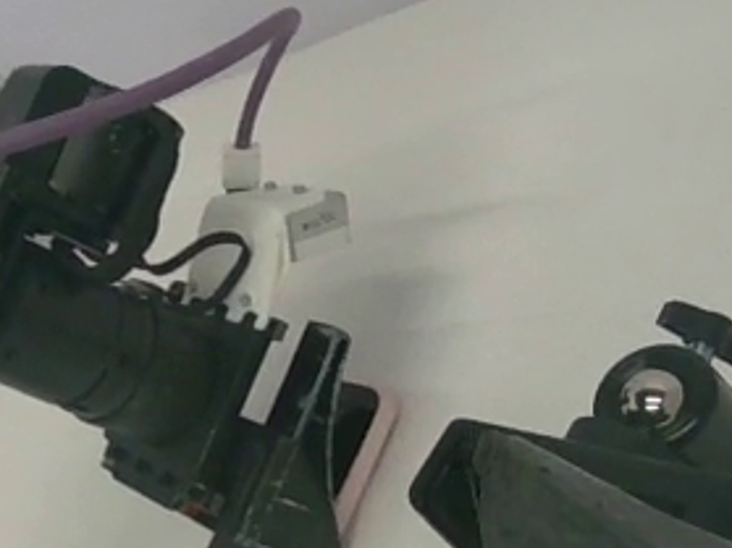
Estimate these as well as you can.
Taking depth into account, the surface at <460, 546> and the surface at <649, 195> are 30.2 cm apart.
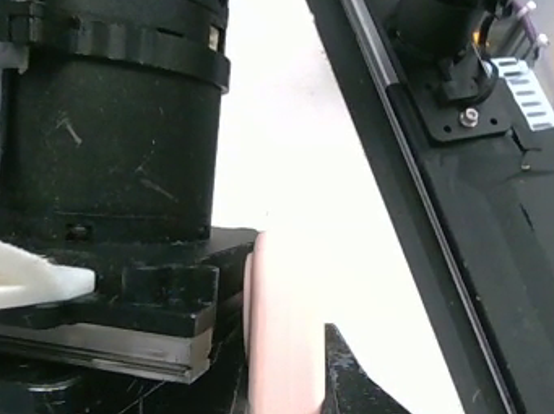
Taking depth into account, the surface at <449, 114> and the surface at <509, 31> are 12.4 cm apart.
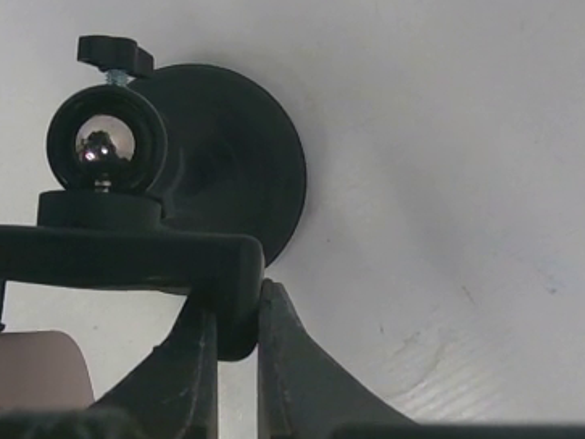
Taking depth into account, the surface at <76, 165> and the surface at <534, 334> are 23.3 cm apart.
